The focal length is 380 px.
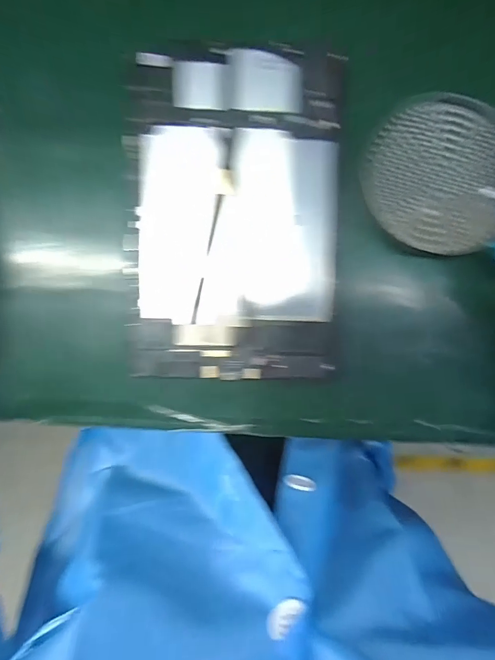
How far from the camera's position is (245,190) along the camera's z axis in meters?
0.275

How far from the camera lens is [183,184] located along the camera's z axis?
27.5 cm

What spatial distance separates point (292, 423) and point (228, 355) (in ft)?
0.272

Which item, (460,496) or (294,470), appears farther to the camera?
(460,496)

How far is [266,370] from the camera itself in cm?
28.1

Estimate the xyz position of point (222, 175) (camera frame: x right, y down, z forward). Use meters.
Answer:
(-0.018, -0.112, 0.275)

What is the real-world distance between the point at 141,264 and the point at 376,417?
8.56 inches

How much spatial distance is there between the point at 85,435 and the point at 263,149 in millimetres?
354

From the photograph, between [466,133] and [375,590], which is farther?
[466,133]

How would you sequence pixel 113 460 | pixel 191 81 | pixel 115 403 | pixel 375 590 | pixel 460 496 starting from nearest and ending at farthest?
pixel 375 590
pixel 191 81
pixel 115 403
pixel 113 460
pixel 460 496

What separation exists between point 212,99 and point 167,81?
0.034 metres

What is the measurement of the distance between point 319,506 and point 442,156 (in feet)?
0.918

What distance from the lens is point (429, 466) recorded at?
3.517ft

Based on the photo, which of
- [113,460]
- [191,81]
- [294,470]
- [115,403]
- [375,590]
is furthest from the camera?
[113,460]

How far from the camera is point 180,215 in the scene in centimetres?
27.6

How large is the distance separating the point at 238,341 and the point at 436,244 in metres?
0.168

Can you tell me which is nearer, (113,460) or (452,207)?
(452,207)

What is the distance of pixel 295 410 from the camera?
31.3cm

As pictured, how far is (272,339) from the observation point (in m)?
0.285

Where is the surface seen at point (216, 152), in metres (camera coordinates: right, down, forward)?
(-0.022, -0.127, 0.274)

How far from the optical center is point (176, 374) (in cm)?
28.1

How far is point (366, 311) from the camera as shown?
0.314 metres

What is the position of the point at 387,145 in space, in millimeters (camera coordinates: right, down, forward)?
(106, -139, 288)
